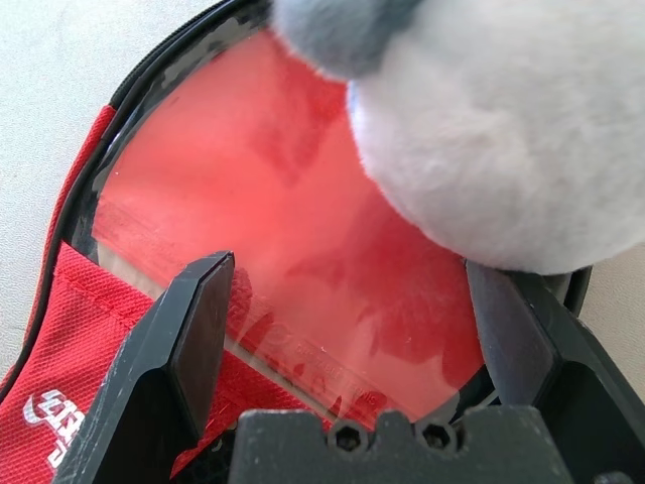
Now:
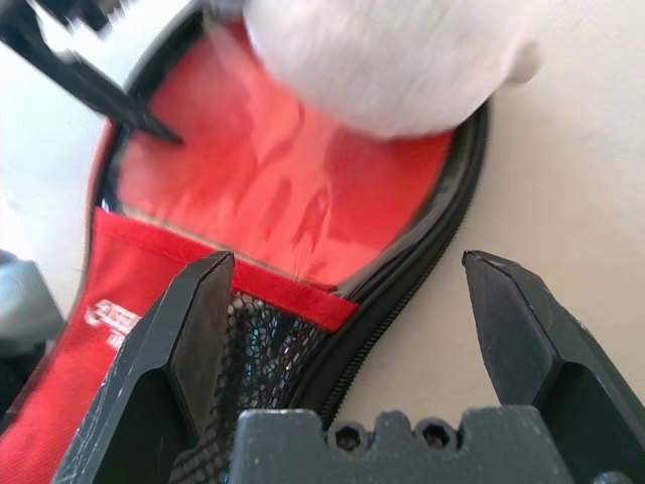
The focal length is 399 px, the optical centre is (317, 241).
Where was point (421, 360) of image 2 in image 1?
out of view
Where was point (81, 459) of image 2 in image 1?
on the gripper
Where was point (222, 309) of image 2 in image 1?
on the gripper
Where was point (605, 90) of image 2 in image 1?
out of view
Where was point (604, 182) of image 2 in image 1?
out of view
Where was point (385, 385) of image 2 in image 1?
out of view
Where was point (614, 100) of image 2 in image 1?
out of view
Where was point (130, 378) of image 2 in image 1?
on the gripper
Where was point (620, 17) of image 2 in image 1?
out of view
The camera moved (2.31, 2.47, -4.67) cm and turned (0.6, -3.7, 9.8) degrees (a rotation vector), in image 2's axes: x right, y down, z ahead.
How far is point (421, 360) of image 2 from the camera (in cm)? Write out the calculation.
Match in image 1: out of view, so can't triangulate
Depth by eye ~ 15.1 cm
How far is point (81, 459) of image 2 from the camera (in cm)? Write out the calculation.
Match in image 1: it moves with the camera, so can't triangulate
Depth by eye ~ 5.8 cm
